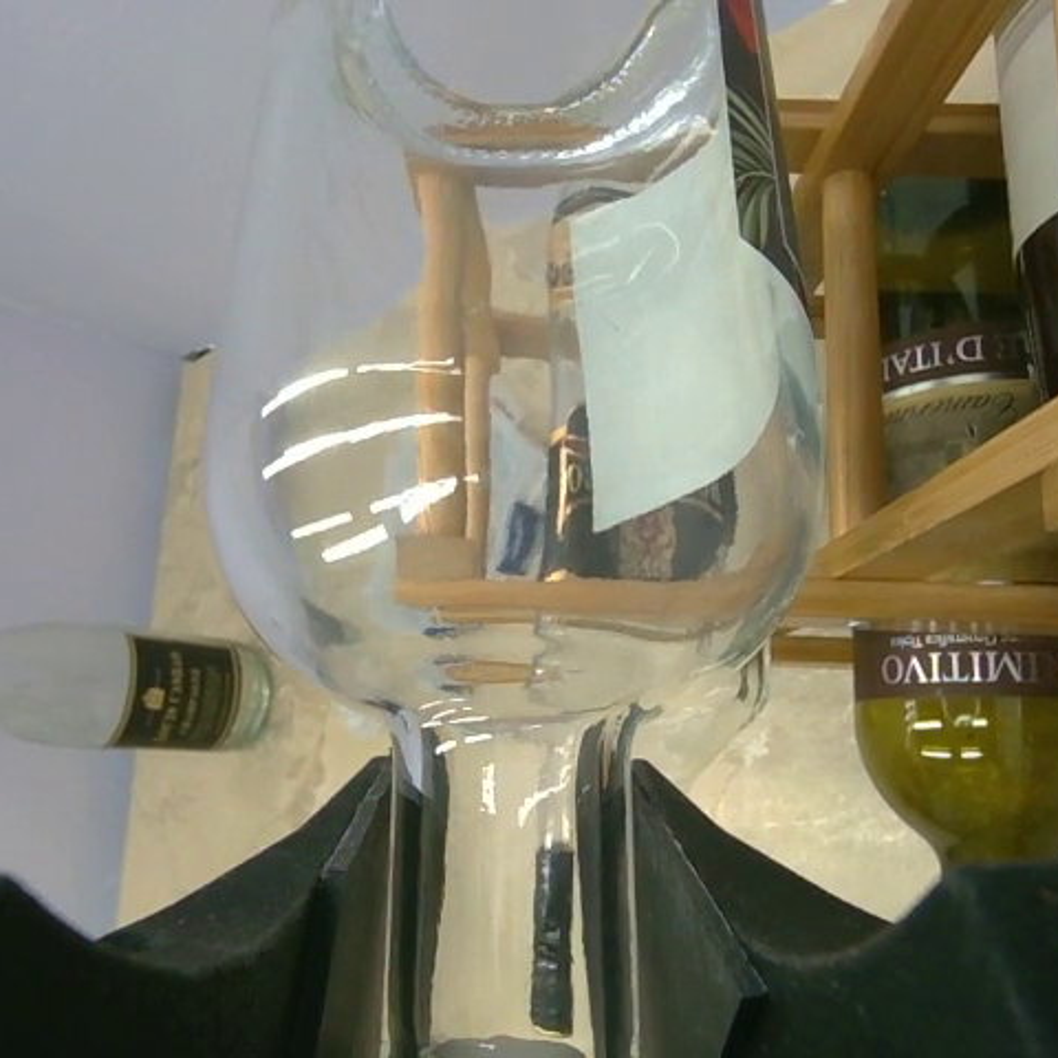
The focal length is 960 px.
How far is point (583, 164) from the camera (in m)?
0.119
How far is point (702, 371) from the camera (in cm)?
11.3
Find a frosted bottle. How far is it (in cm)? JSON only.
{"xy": [14, 684], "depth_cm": 59.3}
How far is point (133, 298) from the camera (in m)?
0.835
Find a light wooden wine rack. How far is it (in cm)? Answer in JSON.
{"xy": [984, 463], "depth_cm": 14.7}
